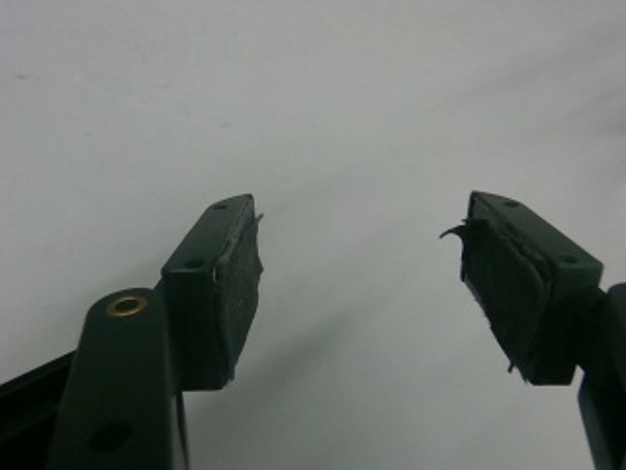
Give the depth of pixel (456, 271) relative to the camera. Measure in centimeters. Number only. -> 16.6
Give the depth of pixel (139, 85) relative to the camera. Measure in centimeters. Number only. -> 18.2
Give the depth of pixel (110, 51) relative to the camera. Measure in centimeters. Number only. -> 18.8
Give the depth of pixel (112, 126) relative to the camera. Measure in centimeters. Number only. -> 16.9
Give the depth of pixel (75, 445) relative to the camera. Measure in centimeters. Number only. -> 4.9
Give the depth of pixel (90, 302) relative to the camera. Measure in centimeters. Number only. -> 13.5
